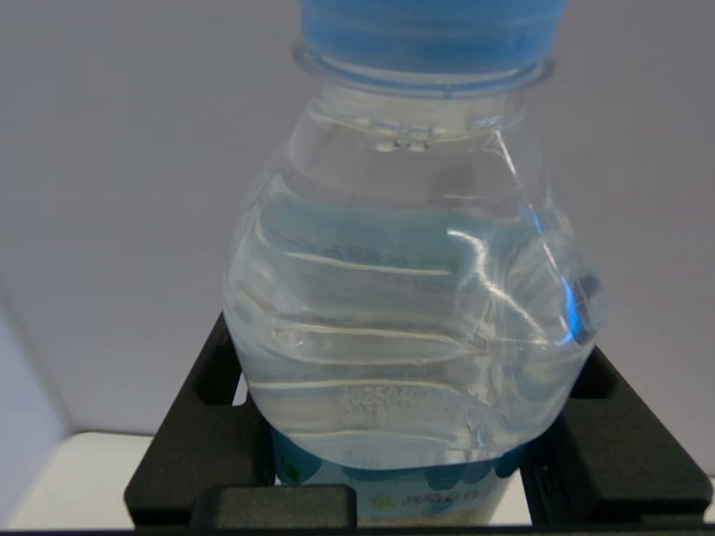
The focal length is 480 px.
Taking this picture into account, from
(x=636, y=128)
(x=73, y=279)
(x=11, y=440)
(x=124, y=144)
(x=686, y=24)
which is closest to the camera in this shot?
(x=686, y=24)

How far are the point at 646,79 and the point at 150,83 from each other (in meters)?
0.317

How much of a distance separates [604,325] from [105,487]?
52.6 cm

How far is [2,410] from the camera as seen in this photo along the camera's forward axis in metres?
0.458

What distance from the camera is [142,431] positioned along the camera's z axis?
55.7 cm

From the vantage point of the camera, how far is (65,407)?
1.782 ft

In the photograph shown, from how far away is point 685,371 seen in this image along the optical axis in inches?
16.95

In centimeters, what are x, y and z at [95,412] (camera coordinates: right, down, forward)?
(-30.1, 16.6, 54.3)

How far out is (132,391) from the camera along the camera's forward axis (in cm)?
51.4

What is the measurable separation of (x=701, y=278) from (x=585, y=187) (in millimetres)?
128

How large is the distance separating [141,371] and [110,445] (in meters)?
0.132

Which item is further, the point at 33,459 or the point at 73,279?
the point at 33,459

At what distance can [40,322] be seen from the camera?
46.3cm

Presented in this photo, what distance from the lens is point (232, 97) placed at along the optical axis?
32.3cm

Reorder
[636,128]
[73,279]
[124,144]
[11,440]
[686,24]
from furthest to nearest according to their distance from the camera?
[11,440], [73,279], [124,144], [636,128], [686,24]

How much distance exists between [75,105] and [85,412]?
0.372 meters

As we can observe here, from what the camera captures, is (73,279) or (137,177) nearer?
(137,177)

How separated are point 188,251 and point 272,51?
0.589 ft

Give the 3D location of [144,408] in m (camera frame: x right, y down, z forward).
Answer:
(-0.238, 0.157, 0.530)

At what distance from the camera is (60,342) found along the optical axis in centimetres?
47.7

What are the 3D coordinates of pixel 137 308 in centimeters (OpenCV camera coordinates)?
(-20.5, 3.8, 44.1)

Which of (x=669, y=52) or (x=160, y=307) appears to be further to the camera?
(x=160, y=307)

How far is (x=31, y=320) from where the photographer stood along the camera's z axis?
0.461 m
